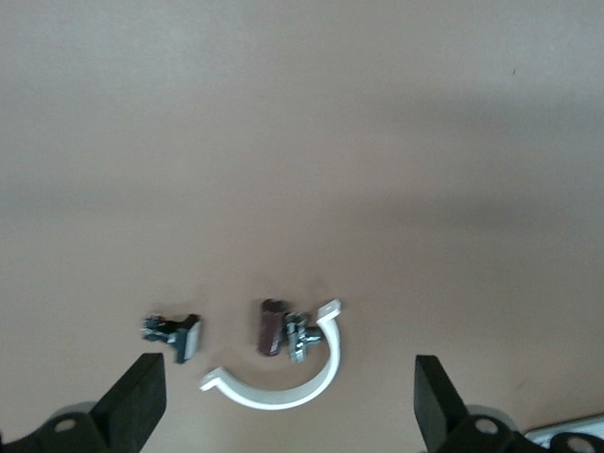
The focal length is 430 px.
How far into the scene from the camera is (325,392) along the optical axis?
548 mm

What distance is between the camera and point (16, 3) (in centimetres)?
39.8

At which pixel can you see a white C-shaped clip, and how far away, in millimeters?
[285, 399], 536 millimeters

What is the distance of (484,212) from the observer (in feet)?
1.493

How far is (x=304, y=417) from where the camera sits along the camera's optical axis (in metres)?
0.563

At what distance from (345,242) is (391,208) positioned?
63mm

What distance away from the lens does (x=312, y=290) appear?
19.52 inches

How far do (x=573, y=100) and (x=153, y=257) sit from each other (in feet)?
1.560

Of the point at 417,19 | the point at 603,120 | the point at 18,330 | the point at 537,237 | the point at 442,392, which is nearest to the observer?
the point at 442,392

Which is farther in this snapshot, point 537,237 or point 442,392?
point 537,237

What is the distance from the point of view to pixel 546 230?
46.0 cm

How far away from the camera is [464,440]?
0.100 m

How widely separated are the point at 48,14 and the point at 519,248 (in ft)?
1.764

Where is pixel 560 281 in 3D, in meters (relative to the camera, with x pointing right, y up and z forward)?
(0.301, -0.064, 0.482)

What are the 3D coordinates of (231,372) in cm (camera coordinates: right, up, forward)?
(-8.9, -18.4, 54.1)

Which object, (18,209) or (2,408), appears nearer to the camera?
(18,209)

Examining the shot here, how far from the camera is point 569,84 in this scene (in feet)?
1.328

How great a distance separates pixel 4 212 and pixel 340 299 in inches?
15.21
